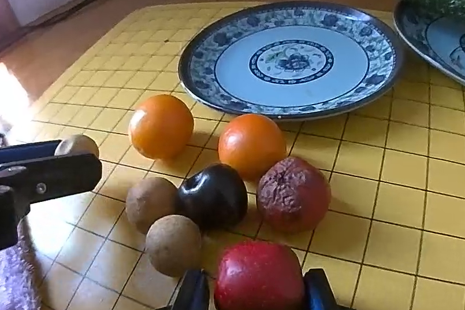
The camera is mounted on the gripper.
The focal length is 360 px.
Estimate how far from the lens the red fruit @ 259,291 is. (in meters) The depth is 0.099 meters.
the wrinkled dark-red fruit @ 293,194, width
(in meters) The wrinkled dark-red fruit @ 293,194: about 0.028 meters.
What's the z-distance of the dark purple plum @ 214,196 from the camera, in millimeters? Roughly 137 millimeters.
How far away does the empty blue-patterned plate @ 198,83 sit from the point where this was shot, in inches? It's roughly 8.3 inches from the lens.
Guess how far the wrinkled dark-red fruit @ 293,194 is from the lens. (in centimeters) Somewhere near 13.1 centimeters.
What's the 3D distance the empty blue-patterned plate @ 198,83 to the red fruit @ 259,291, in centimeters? I'd say 15.1 centimeters.
